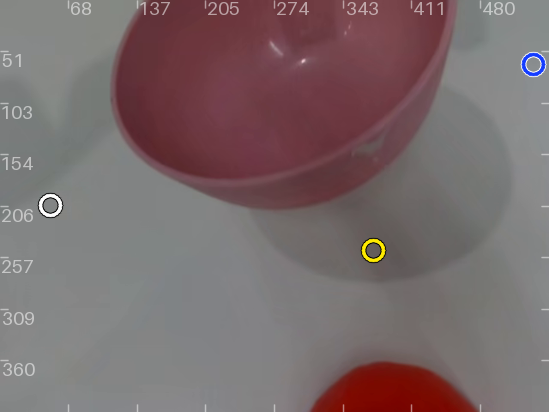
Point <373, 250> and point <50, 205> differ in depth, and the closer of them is point <373, 250>.
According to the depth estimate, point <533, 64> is 32.2 cm from the camera.
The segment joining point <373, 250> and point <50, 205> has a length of 19.4 cm.
